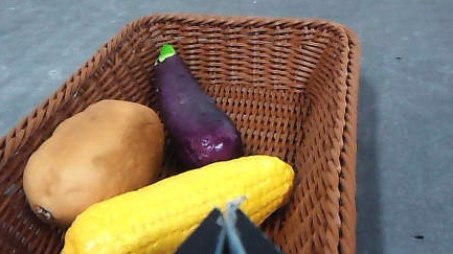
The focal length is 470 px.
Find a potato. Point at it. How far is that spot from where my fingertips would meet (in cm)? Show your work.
Where the fingertips would meet: pixel (231, 218), depth ≈ 13.4 cm
Potato: pixel (104, 154), depth ≈ 24.6 cm
Forward = object depth - fingertip depth = 24.6 - 13.4 = 11.2 cm
Right of the fingertips ≈ -6.7 cm
Down from the fingertips ≈ -1.2 cm
Distance = √(forward² + right² + down²) = √(11.2² + (-6.7)² + (-1.2)²) = 13.1 cm
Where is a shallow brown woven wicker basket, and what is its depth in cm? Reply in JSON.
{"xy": [282, 75], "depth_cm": 40.5}
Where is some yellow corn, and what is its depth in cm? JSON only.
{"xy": [127, 233], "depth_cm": 21.6}
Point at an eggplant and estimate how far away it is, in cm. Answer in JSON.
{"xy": [204, 134], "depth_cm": 28.2}
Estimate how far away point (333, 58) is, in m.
0.36
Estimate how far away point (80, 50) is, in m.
0.50
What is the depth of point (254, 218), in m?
0.25
